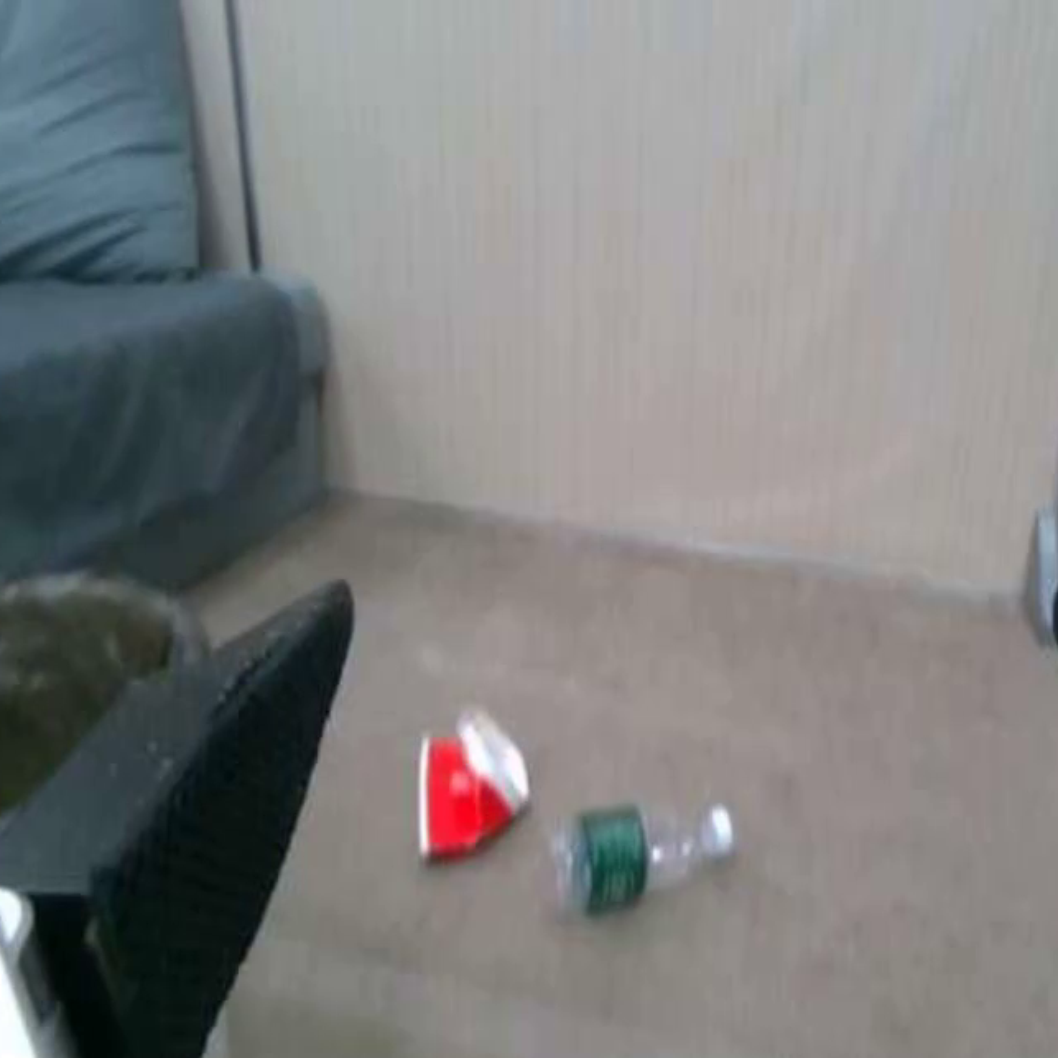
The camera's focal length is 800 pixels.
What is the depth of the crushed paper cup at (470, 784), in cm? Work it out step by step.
Real size ≈ 10.0 cm
Opposite edges: (421, 786), (528, 782)
Apparent size = √((528 - 421)² + (786 - 782)²) = 107 px
Depth = focal length × real size / apparent size = 800 × 10.0 / 107 = 74.8 cm
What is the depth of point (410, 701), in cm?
91.4
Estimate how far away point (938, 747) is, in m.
0.88
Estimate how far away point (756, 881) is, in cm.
70.4
